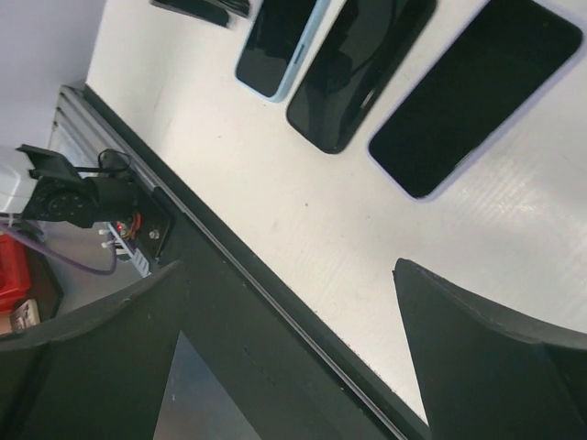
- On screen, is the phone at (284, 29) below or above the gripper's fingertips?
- In the picture, the phone at (284, 29) is above the gripper's fingertips.
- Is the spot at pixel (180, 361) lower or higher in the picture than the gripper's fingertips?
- In the picture, the spot at pixel (180, 361) appears lower than the gripper's fingertips.
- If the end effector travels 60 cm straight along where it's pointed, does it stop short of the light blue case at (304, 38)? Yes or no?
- No.
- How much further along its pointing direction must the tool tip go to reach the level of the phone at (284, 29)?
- Looks like 28.8 cm.
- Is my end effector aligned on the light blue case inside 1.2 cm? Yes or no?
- No.
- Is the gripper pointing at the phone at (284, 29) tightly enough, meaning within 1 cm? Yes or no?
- No.
